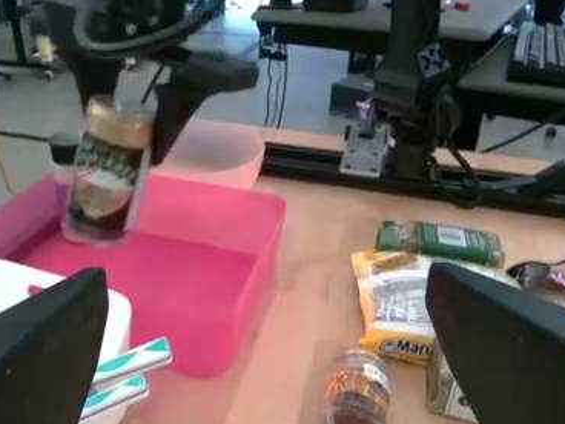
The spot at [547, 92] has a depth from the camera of eighty-three centimetres.
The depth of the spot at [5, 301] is thirty-four centimetres.
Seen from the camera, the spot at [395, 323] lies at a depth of thirty-nine centimetres.
